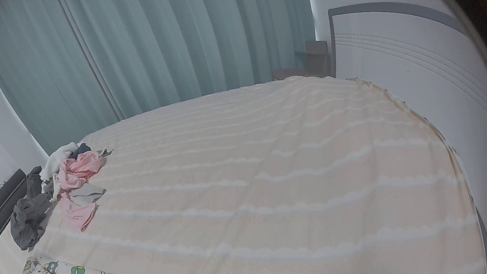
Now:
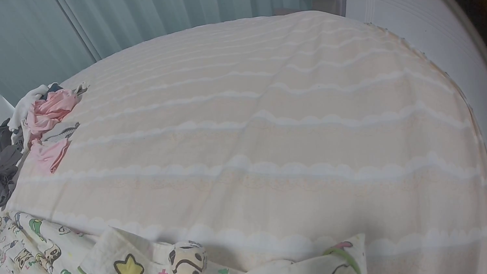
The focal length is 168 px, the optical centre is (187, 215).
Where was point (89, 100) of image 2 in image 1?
[113, 166]
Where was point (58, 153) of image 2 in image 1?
[87, 215]
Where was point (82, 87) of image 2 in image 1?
[106, 151]
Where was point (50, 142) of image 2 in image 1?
[79, 201]
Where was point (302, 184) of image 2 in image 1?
[268, 265]
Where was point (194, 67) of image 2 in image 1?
[200, 150]
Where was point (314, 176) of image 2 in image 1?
[277, 258]
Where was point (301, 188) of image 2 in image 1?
[266, 268]
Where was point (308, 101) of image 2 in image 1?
[284, 190]
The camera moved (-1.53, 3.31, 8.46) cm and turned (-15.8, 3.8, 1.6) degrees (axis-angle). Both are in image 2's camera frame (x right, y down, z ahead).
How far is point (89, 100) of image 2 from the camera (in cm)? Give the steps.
Same point in image 1: (113, 166)
Lens distortion: too large to triangulate
Estimated depth ≈ 42.6 cm
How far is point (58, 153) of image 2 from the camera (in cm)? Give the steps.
Same point in image 1: (87, 215)
Lens distortion: too large to triangulate
Estimated depth ≈ 30.9 cm
